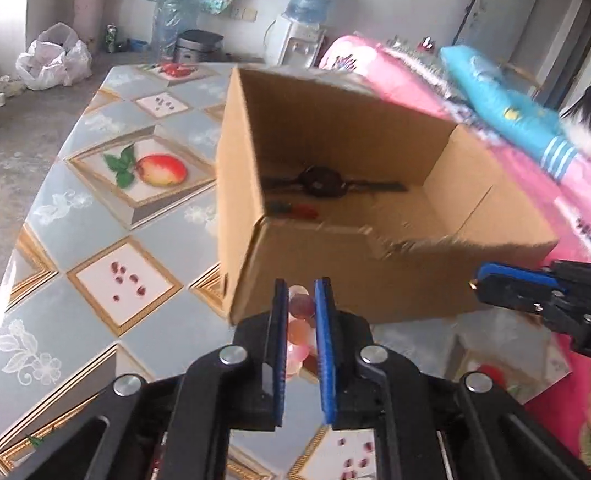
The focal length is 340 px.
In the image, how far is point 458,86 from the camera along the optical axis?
31.84 inches

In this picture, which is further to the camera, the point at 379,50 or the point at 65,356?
the point at 379,50

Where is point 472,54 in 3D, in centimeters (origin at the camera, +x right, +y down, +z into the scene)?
(54.4, -55.3, 81.4)

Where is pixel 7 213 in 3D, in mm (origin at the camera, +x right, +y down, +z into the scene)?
(-832, -53, 715)

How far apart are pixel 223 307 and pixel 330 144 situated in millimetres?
231

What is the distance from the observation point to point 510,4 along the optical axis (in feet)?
6.333

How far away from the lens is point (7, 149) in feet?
2.789

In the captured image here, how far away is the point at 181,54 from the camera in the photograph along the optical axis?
1.518m

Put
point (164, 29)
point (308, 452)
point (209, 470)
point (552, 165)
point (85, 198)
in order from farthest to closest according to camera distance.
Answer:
1. point (164, 29)
2. point (552, 165)
3. point (85, 198)
4. point (308, 452)
5. point (209, 470)

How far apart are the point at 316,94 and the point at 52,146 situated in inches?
42.72

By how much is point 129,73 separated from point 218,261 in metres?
0.389

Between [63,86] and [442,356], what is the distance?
1733 millimetres

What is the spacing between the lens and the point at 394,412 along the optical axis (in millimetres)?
66

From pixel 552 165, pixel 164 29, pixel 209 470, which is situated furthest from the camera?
pixel 164 29

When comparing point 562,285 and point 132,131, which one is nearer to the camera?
point 562,285

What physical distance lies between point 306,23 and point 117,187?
192.4cm

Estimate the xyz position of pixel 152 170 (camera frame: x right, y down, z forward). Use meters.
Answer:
(-0.147, -0.069, 0.321)

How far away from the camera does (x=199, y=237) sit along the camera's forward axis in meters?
0.287

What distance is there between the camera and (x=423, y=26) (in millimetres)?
2056

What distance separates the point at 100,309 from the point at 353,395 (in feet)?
0.667

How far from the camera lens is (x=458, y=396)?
7.2cm

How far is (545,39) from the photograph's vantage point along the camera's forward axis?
226.0 centimetres

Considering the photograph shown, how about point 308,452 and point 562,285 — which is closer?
point 562,285
